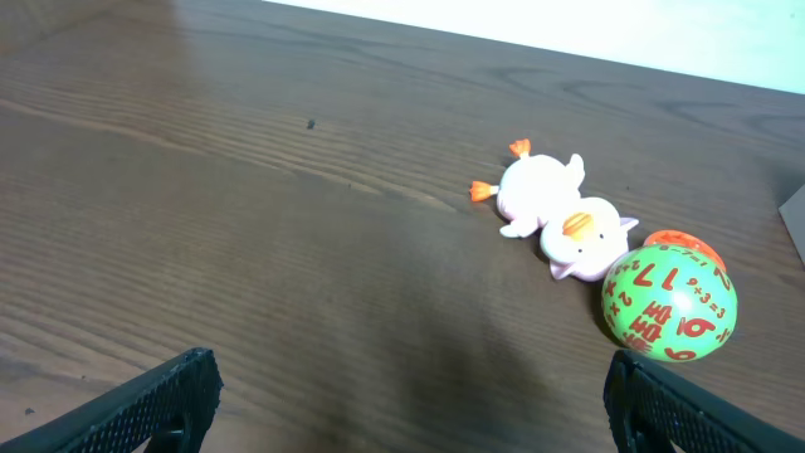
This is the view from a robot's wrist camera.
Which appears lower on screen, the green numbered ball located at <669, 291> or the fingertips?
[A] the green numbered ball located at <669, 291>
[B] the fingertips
B
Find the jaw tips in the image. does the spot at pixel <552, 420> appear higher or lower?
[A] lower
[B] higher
A
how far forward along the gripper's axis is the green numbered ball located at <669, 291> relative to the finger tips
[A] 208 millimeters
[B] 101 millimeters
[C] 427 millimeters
B
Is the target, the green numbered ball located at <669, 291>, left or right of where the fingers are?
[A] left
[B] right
B
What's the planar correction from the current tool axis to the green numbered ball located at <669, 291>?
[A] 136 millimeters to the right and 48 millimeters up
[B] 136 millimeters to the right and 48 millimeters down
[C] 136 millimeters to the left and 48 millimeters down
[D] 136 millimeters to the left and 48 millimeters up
B
